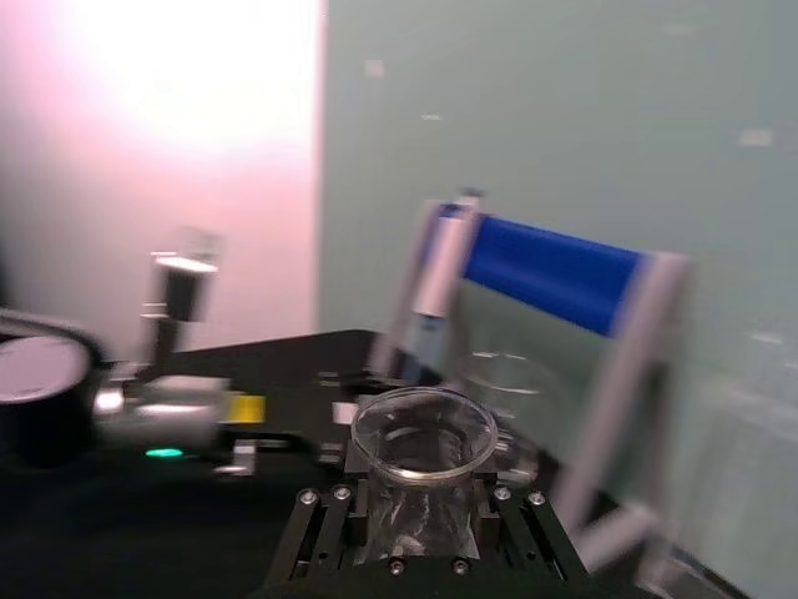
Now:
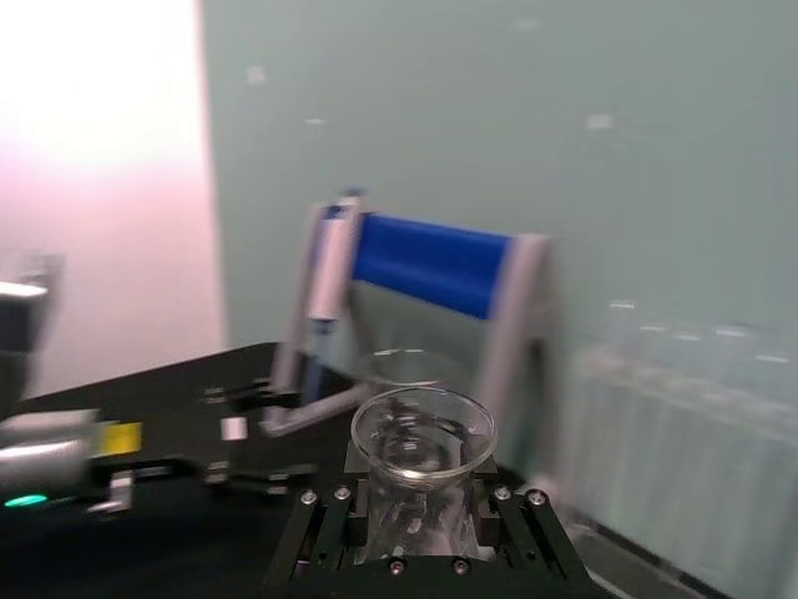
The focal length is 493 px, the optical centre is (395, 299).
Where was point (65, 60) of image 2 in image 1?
[202, 47]
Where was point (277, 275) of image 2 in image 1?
[374, 264]
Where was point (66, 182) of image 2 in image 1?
[190, 161]
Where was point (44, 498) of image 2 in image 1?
[179, 453]
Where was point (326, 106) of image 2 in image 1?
[444, 103]
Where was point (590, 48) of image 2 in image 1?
[757, 56]
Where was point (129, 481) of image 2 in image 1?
[252, 449]
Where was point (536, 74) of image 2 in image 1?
[686, 82]
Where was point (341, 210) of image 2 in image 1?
[457, 209]
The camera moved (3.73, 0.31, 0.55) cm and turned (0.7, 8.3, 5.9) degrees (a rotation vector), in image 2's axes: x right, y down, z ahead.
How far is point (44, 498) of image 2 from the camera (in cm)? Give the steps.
Same point in image 1: (179, 453)
Lens distortion: small
With the camera's turn undone = (179, 453) rotated by (-0.7, -8.3, -5.9) degrees = (106, 499)
Parallax in x = 106 − 44 = 62 px
Pixels from centre = 106 − 395 = -289 px
Depth = (focal length × move right − pixels from centre × move ahead) ÷ parallax = (493 × 3.73 − (-289) × 0.55) ÷ 62 = (1838.89 − (-158.95)) ÷ 62 = 1997.84 ÷ 62 = 32.2 cm
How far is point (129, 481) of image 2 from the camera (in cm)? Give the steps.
Same point in image 1: (252, 449)
Lens distortion: small
With the camera's turn undone = (252, 449) rotated by (-0.7, -8.3, -5.9) degrees = (188, 482)
Parallax in x = 188 − 129 = 59 px
Pixels from centre = 188 − 395 = -207 px
Depth = (focal length × move right − pixels from centre × move ahead) ÷ parallax = (493 × 3.73 − (-207) × 0.55) ÷ 59 = (1838.89 − (-113.85)) ÷ 59 = 1952.74 ÷ 59 = 33.1 cm
